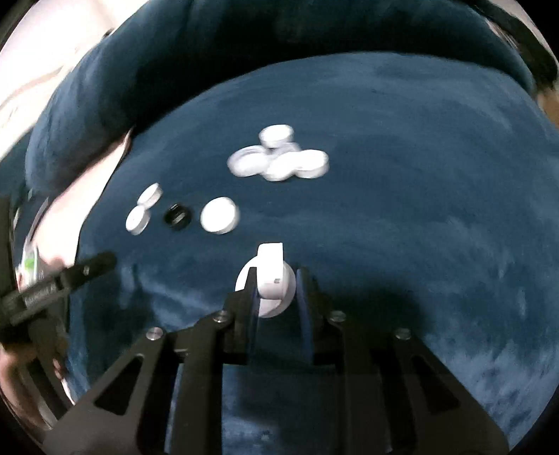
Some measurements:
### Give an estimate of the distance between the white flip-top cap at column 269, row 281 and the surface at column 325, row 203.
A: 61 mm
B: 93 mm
B

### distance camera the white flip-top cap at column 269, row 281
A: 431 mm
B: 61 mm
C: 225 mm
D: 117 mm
D

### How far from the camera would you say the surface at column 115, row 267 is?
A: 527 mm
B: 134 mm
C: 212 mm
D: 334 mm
C

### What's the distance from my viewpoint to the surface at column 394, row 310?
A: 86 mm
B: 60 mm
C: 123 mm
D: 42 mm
C

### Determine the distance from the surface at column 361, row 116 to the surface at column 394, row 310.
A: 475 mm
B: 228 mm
B

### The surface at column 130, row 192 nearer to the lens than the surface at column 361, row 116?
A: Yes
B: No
B

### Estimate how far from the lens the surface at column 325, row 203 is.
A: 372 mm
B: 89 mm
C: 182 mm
C

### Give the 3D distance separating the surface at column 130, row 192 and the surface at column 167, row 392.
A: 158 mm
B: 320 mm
B

